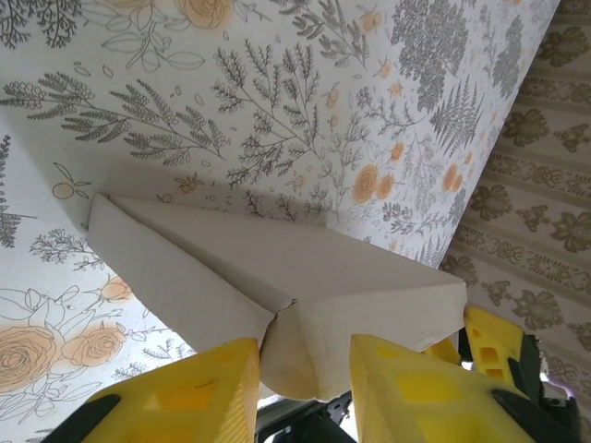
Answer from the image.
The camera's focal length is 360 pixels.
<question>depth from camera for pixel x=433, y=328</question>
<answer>Roughly 0.182 meters</answer>
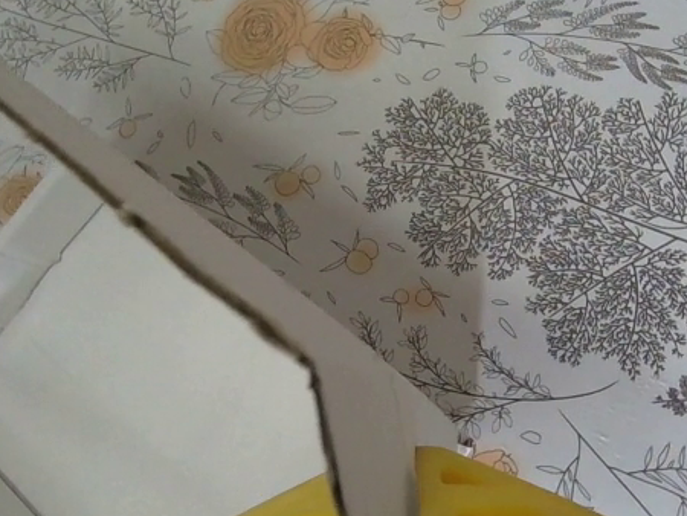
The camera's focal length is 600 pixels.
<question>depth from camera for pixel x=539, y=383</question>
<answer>Roughly 0.207 meters</answer>
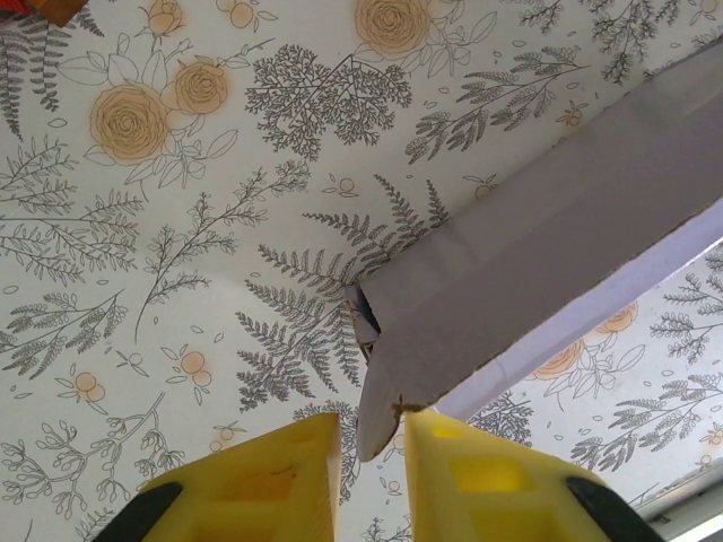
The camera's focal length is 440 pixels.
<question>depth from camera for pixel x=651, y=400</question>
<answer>Roughly 0.250 meters</answer>
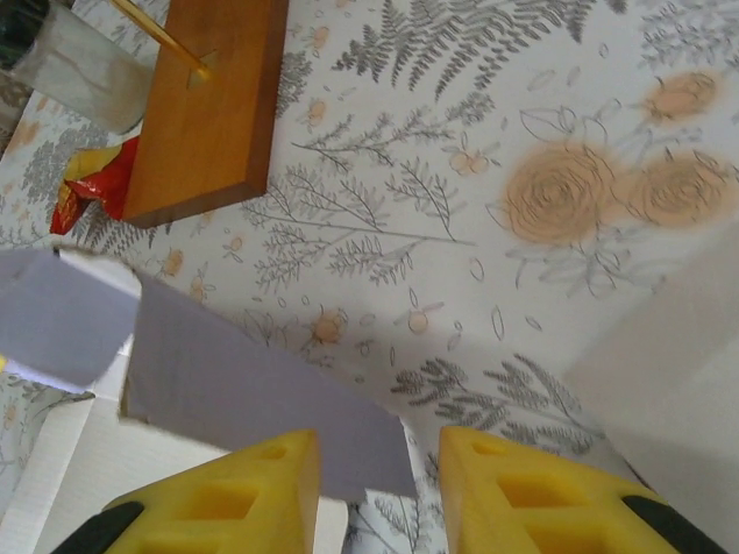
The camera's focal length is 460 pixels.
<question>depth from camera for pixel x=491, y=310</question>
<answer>Roughly 0.184 meters</answer>
